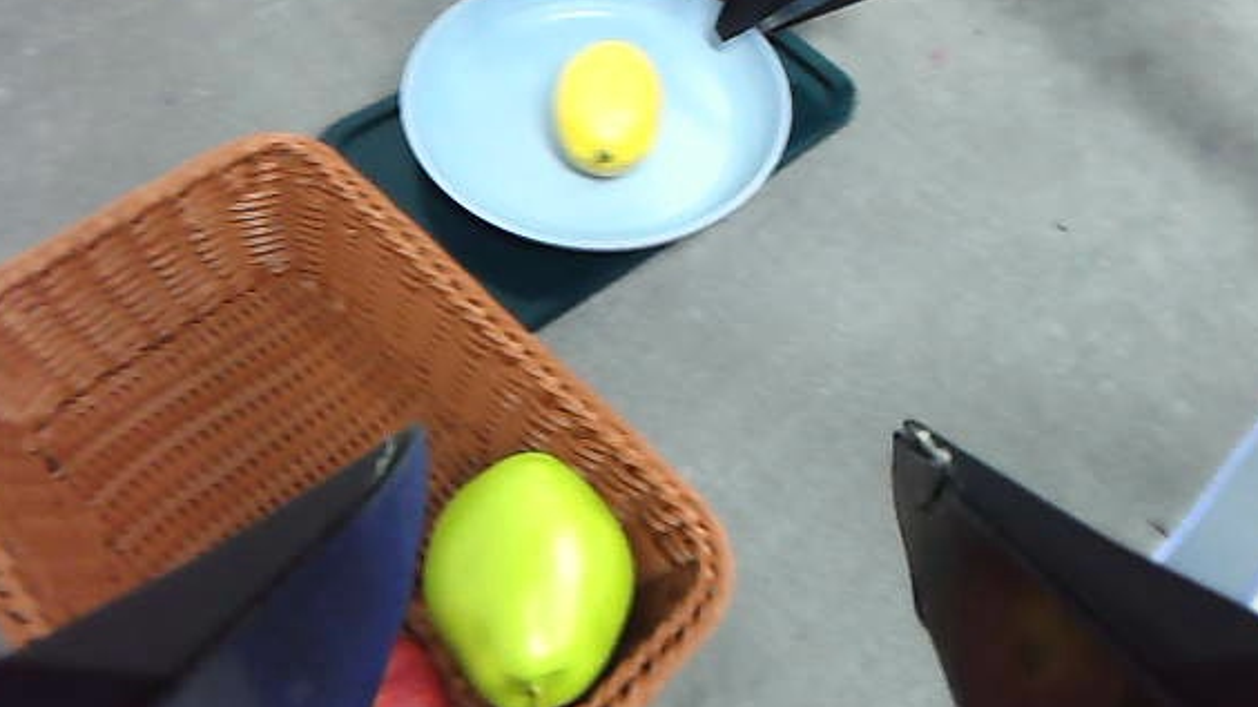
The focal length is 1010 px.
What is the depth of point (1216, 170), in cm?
57.3
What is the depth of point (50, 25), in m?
0.572
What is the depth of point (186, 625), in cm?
8.2
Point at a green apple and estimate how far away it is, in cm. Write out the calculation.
Position in the image: (529, 554)
Edge pixels: (439, 514), (613, 650)
Size in the image = √((613 − 439)² + (650 − 514)²) = 221 px
Actual size ≈ 7.5 cm
Depth = focal length × actual size ÷ size in the image = 1010 × 7.5 ÷ 221 = 34.3 cm
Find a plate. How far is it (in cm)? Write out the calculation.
Position in the image: (480, 72)
Edge pixels: (400, 109), (790, 109)
Size in the image = 790 − 400 = 390 px
Actual size ≈ 20.4 cm
Depth = focal length × actual size ÷ size in the image = 1010 × 20.4 ÷ 390 = 52.8 cm
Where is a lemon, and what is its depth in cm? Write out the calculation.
Position in the image: (610, 83)
Edge pixels: (607, 41), (607, 175)
Size in the image = 175 − 41 = 134 px
Actual size ≈ 6.8 cm
Depth = focal length × actual size ÷ size in the image = 1010 × 6.8 ÷ 134 = 51.3 cm
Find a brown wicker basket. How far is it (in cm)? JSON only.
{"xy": [168, 369], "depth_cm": 44.2}
